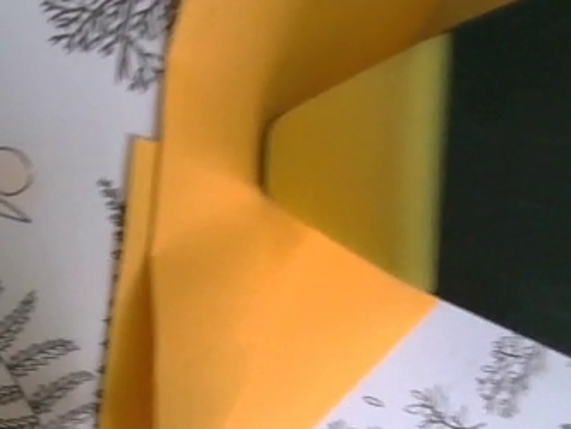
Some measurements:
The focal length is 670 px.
- I want to know how far pixel (158, 299) is from the camera.
- 4.5 inches
- How far off is pixel (192, 225) from pixel (544, 107)?
- 2.3 inches
- is the camera less than 10 inches away from pixel (319, 266)
(Y/N)
- Y
